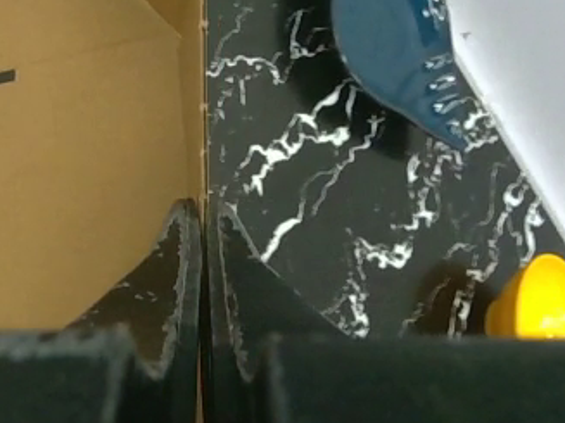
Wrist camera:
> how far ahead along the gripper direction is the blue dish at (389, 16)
Still 34.9 centimeters.
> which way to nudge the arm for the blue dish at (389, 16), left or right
Right, judging by the image.
